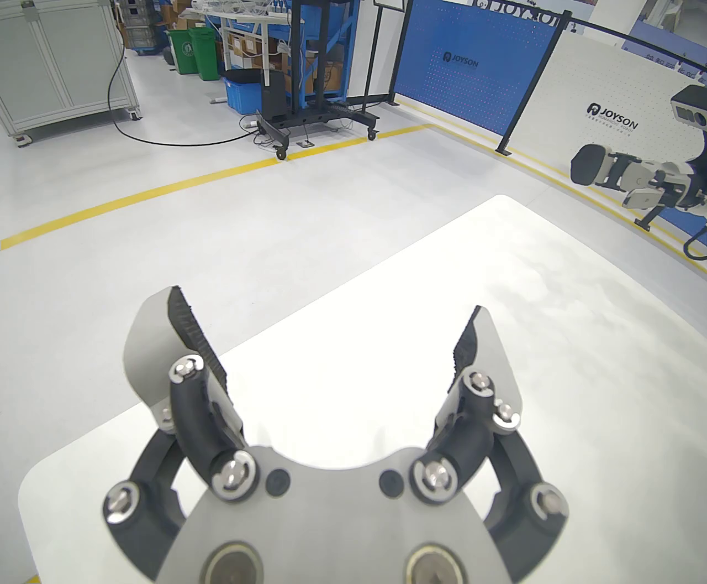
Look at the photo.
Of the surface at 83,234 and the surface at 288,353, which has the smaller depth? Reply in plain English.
Pretty sure it's the surface at 288,353.
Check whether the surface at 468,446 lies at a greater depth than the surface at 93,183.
no
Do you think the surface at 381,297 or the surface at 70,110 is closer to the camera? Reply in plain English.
Closer: the surface at 381,297
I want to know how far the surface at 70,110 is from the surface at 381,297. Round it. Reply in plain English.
~116 inches
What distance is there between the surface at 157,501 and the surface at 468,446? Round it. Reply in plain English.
Roughly 3 inches in a straight line.
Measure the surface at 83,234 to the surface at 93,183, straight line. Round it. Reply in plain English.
Looks like 20 inches.
